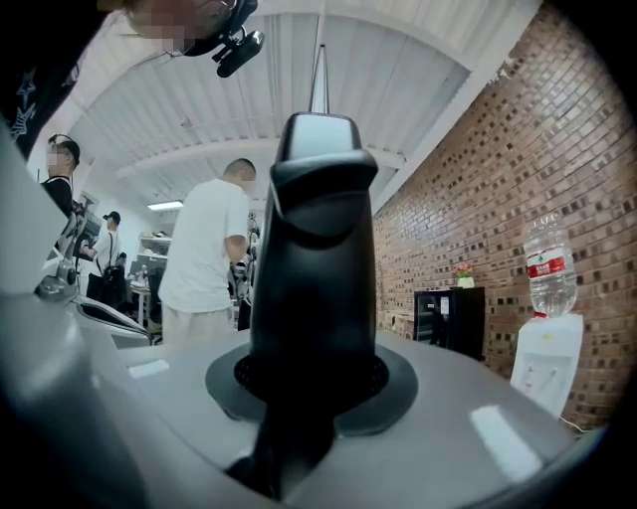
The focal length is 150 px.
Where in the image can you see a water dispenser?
(546, 359)

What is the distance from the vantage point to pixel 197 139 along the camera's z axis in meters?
1.174

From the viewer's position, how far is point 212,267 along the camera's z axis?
593mm

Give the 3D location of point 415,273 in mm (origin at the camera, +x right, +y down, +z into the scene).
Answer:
(926, 219, 1311)

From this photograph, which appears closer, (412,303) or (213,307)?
(213,307)

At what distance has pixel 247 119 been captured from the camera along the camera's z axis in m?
1.094

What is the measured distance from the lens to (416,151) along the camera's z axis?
121.1 cm

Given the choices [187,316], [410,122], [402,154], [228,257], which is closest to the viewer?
[187,316]

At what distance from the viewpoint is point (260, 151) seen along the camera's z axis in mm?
1347

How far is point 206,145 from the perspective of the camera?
1246mm

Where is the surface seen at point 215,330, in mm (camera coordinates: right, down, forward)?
(-487, 369, 570)

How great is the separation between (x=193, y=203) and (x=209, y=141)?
1.342 metres

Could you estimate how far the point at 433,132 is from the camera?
93.4cm

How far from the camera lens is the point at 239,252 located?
26.58 inches

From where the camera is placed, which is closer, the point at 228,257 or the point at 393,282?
the point at 228,257

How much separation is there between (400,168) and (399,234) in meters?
0.790

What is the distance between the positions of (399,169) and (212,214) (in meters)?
1.901

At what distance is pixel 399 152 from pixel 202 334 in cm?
230.9
